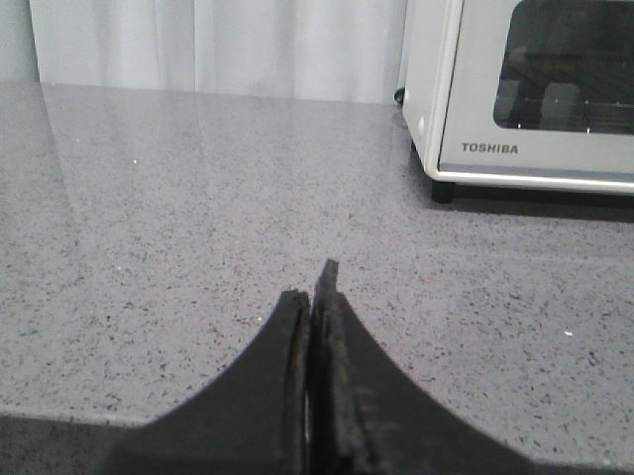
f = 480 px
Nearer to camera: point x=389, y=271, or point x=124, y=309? point x=124, y=309
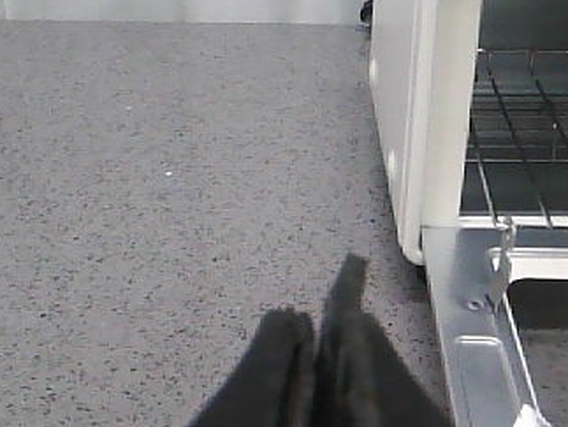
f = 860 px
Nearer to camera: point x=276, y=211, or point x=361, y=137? point x=276, y=211
